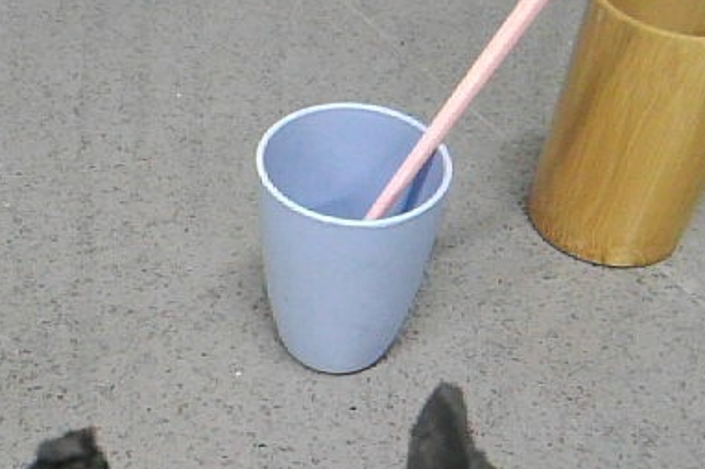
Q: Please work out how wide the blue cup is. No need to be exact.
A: 70 mm.
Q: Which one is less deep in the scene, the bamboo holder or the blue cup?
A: The blue cup.
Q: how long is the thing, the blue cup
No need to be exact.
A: 118 mm.
